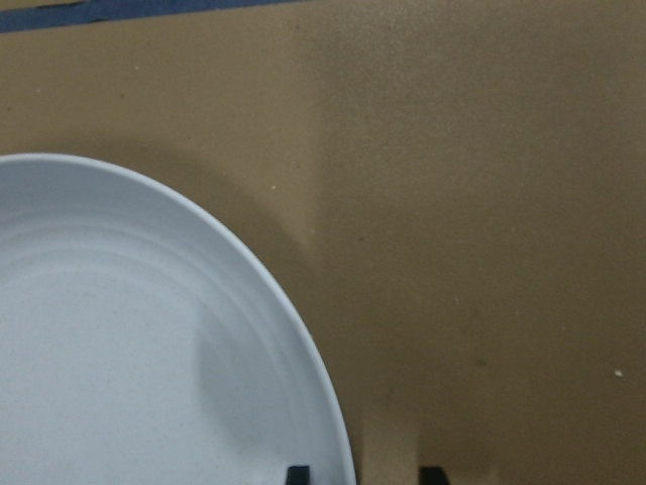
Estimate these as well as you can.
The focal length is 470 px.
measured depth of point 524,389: 15.3 cm
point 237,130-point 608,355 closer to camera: point 608,355
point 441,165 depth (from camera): 16.2 cm
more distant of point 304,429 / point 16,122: point 16,122
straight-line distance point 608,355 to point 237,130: 14.8 cm
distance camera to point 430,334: 15.9 cm
